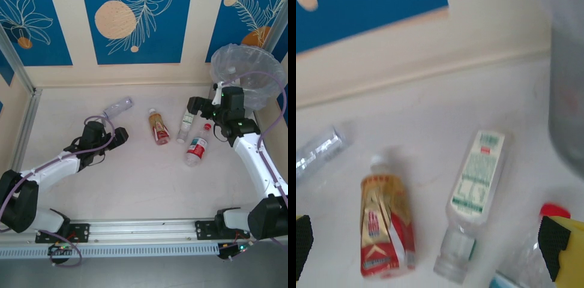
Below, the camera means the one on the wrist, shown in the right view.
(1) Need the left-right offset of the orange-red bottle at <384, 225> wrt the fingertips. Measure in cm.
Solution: Left 5.5 centimeters
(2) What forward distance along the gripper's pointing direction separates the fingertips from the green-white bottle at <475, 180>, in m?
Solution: 0.180 meters
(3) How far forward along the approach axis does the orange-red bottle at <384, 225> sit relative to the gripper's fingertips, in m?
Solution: 0.167 meters
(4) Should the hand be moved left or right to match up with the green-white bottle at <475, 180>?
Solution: Right
